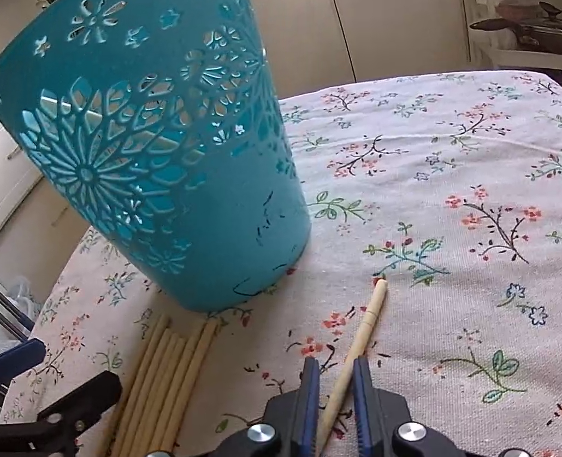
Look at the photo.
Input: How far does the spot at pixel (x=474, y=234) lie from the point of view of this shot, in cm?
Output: around 15.3cm
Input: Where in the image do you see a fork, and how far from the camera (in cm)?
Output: I don't see a fork.
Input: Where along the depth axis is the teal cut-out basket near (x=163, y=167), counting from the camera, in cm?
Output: around 12.2cm
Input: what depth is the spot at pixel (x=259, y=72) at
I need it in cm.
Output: around 13.8cm
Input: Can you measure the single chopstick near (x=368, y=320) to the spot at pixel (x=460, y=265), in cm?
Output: around 5.3cm
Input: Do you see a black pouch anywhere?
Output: no
